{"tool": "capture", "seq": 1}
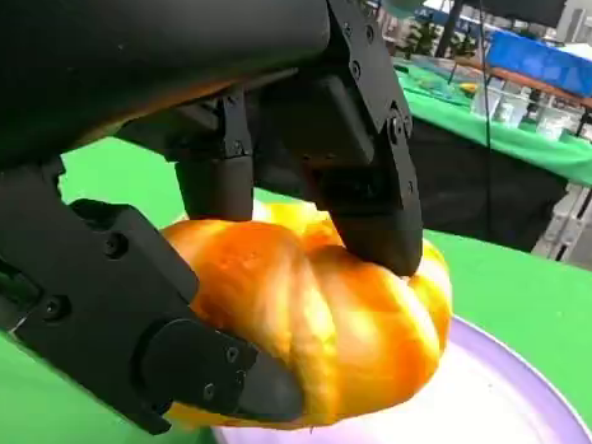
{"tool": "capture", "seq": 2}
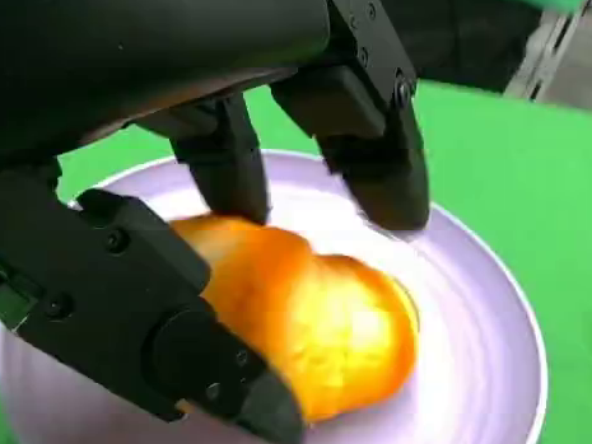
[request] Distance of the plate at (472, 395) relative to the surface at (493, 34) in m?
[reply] About 0.857m
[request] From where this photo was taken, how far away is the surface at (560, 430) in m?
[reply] About 0.189m
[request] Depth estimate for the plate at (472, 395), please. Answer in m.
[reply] About 0.188m
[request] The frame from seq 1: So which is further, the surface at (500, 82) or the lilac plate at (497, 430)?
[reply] The surface at (500, 82)
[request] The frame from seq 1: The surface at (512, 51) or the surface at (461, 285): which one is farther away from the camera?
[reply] The surface at (512, 51)
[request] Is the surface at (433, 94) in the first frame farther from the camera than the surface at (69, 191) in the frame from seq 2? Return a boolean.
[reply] True
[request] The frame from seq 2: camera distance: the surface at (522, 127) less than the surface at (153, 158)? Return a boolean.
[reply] False
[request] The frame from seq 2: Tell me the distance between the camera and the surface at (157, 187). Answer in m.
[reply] About 0.243m
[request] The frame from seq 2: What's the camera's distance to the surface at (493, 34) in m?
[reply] About 0.878m
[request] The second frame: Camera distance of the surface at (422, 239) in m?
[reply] About 0.251m
